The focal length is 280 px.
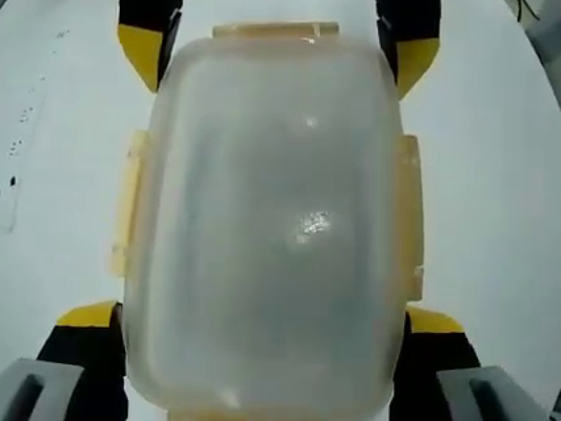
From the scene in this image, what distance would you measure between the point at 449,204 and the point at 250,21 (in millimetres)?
215

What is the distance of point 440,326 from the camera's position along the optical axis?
0.08 meters

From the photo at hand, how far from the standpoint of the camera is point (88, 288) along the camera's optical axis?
17.1 centimetres

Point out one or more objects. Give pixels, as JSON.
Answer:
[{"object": "white table", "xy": [16, 117]}, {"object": "clear plastic food container", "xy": [267, 236]}, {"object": "end latch", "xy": [274, 29]}, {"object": "side latch", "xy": [124, 203]}]

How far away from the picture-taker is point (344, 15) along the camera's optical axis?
0.642 ft

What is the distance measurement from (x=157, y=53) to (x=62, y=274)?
19.4cm

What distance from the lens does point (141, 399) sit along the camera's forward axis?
0.503ft

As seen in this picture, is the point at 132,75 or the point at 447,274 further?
the point at 132,75

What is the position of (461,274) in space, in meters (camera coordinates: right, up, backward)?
(0.121, -0.046, -0.155)

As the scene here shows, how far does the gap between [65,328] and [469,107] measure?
27.5 cm

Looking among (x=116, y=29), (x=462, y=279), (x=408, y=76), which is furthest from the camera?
(x=116, y=29)

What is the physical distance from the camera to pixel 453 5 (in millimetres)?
195

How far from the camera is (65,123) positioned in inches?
7.85

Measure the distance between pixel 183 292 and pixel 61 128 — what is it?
213mm

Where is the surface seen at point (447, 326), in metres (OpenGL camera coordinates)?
(0.059, -0.043, -0.080)

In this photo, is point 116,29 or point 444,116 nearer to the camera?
point 444,116

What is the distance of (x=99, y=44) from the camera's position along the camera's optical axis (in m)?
0.21

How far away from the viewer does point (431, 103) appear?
17.6 centimetres
